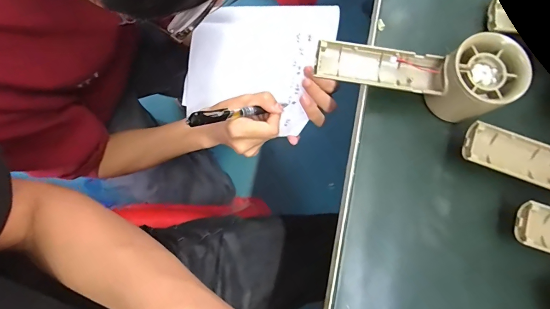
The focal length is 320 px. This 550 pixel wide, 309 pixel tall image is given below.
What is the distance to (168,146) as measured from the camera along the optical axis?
0.482m

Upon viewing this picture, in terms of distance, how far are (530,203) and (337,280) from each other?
0.161m

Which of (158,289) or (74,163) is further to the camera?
(74,163)

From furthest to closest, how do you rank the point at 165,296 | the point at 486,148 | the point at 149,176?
the point at 149,176 → the point at 486,148 → the point at 165,296

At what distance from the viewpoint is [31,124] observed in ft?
1.226

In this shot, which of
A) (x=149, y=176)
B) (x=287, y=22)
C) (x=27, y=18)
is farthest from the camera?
(x=149, y=176)

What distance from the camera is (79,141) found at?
17.82 inches

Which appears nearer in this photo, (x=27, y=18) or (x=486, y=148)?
(x=486, y=148)

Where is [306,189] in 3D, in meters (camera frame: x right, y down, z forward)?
(0.081, 0.090, 0.827)

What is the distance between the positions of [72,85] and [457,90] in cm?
45.4

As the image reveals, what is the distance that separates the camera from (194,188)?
29.17 inches

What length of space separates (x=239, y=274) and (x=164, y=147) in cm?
21.2

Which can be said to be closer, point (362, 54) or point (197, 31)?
point (362, 54)

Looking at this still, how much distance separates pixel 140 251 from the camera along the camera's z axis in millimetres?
237

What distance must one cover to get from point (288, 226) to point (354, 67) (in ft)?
1.041

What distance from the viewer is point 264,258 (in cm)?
44.7

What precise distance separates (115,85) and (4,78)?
0.929 feet

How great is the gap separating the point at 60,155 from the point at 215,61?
9.89 inches

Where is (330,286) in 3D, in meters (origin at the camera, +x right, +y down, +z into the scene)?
(0.046, 0.108, 0.266)

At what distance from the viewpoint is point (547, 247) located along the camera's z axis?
0.245 m

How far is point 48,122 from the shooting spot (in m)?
0.392

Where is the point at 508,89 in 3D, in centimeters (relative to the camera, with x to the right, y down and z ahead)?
(17.8, -4.9, 24.8)

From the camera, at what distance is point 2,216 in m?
0.217
